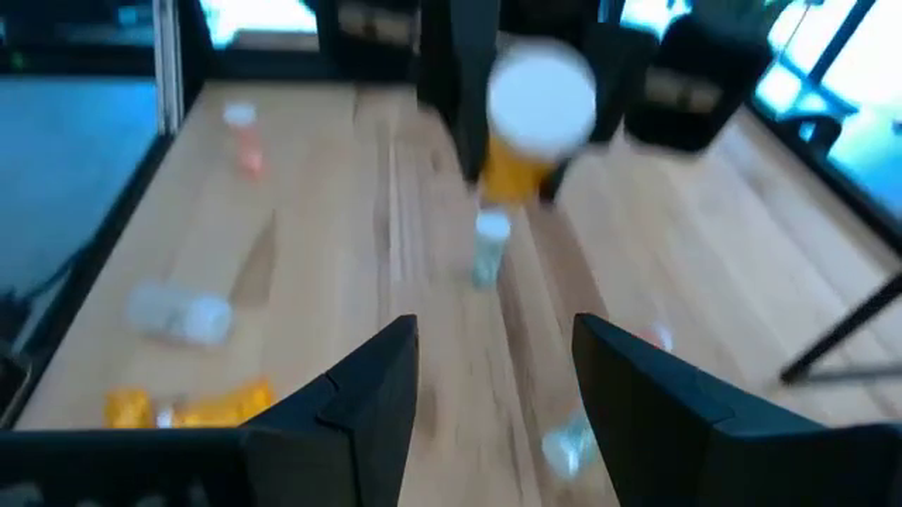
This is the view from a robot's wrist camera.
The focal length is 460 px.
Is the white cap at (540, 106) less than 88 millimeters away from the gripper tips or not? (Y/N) Y
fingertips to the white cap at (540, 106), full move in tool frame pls right: 9 millimeters, up: 51 millimeters and forward: 22 millimeters
